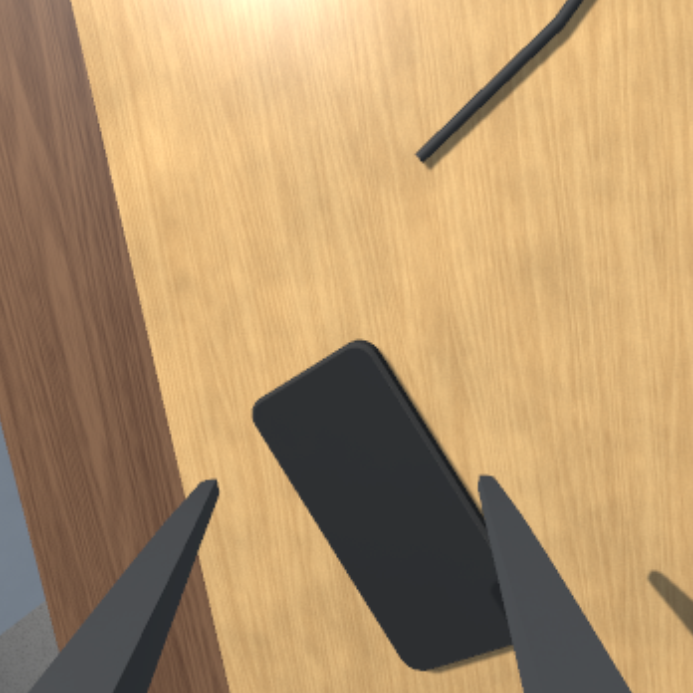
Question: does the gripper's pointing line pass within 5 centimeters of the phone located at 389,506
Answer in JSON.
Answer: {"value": false}

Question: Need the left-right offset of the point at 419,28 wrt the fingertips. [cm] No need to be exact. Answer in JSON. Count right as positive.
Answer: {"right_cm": 2}

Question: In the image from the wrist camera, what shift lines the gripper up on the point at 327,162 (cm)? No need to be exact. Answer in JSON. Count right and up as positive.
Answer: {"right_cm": -1, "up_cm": 6}

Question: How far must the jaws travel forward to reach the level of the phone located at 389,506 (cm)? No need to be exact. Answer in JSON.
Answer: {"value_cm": 7}

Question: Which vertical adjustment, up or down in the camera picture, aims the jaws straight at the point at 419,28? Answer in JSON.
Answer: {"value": "up"}

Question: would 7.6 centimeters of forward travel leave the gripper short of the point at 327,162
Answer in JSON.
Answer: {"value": true}

